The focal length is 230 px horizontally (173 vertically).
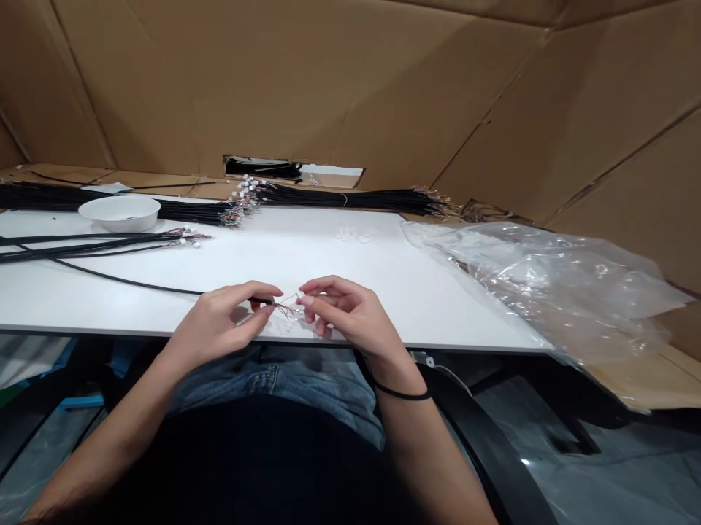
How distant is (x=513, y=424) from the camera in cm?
110.9

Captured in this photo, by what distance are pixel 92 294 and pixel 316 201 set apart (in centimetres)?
49.4

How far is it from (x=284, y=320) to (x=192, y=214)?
328mm

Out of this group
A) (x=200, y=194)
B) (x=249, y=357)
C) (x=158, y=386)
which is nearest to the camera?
(x=158, y=386)

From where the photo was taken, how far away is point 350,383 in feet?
1.172

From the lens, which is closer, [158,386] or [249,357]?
[158,386]

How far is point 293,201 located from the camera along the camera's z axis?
54.0cm

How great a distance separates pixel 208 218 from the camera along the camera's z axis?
1.253ft

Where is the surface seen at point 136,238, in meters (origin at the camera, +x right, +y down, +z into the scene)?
(-0.318, -0.049, 0.269)

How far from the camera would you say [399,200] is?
2.123ft

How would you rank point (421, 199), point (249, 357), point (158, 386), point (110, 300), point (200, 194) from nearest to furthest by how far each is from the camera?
1. point (158, 386)
2. point (110, 300)
3. point (249, 357)
4. point (200, 194)
5. point (421, 199)

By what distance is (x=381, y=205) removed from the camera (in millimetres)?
639

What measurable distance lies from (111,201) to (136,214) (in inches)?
2.32

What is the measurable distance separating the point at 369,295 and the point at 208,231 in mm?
309

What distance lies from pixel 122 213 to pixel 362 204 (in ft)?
1.706

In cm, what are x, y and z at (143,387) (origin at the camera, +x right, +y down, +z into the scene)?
(-17.8, 14.9, 15.8)

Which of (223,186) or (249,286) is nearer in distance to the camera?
(249,286)

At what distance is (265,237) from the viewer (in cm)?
40.0

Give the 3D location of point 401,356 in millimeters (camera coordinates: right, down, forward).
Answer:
(43, 115, 242)

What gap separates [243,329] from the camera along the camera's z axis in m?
0.193

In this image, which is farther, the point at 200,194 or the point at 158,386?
the point at 200,194

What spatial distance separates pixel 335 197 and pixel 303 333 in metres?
0.452

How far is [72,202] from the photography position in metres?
0.281
